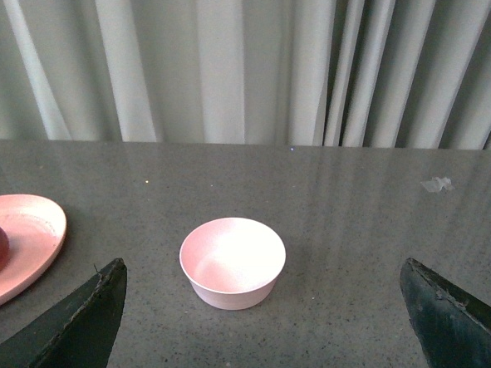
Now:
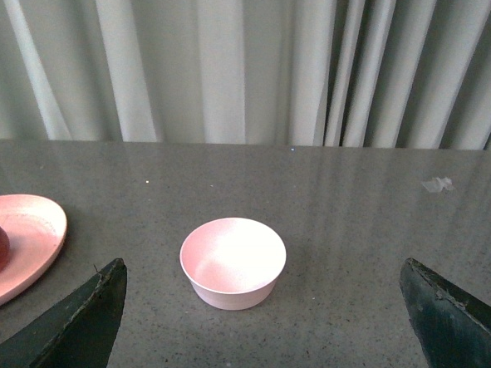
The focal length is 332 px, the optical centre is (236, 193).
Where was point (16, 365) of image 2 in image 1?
on the gripper
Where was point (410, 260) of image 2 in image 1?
on the gripper
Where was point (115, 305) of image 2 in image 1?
on the gripper
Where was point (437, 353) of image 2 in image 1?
on the gripper
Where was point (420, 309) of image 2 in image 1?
on the gripper
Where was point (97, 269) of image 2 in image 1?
on the gripper
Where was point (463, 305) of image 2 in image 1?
on the gripper
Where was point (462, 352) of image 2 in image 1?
on the gripper
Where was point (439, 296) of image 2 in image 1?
on the gripper
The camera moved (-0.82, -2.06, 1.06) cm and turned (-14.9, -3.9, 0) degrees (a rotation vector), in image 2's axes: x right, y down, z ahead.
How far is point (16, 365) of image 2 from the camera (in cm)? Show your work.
Same point in image 1: it moves with the camera, so can't triangulate
Depth: about 6.0 cm
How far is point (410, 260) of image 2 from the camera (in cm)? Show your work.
Same point in image 1: it moves with the camera, so can't triangulate
Depth: about 9.6 cm
